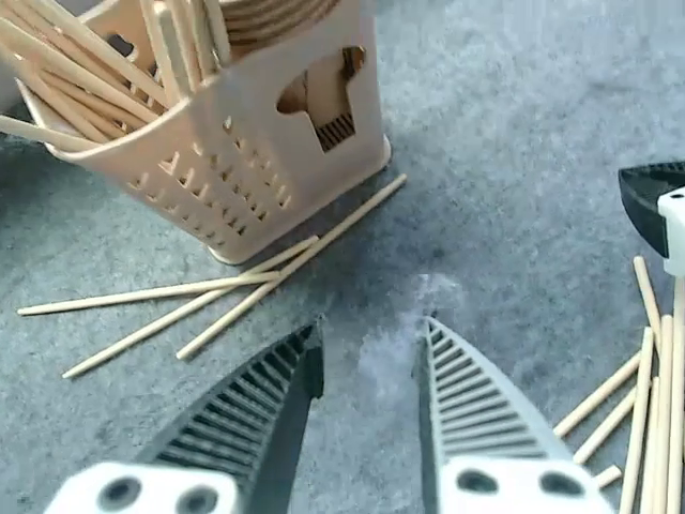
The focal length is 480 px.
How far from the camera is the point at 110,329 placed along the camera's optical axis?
32.6 centimetres

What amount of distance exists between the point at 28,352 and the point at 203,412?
30.3 cm

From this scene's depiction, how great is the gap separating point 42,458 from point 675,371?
37.9 cm

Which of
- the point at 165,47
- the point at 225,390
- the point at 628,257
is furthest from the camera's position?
the point at 628,257

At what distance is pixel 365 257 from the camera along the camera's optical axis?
0.31m

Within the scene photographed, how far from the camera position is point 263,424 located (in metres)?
0.09

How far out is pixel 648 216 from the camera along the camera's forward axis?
0.754 feet

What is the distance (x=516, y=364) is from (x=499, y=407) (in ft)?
0.66

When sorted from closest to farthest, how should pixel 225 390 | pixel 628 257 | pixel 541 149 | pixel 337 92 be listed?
pixel 225 390
pixel 337 92
pixel 628 257
pixel 541 149

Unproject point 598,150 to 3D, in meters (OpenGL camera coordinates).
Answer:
(0.164, 0.067, -0.309)

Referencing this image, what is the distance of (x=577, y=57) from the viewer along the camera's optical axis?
333mm

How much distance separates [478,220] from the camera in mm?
306

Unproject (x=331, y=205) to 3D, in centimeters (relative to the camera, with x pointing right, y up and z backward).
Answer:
(-0.7, 3.5, -32.9)

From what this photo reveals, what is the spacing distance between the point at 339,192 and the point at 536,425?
0.25m

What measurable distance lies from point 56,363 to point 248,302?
13.9 cm

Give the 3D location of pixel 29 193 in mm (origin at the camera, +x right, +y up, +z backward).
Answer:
(-241, 49, -374)

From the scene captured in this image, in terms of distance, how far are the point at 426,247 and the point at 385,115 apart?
10.6 centimetres

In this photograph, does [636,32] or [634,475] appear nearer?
[634,475]

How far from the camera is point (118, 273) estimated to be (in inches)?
13.33

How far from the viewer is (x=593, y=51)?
333mm

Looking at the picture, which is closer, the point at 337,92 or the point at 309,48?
the point at 309,48

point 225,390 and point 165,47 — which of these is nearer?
point 225,390

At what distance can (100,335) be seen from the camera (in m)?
0.33
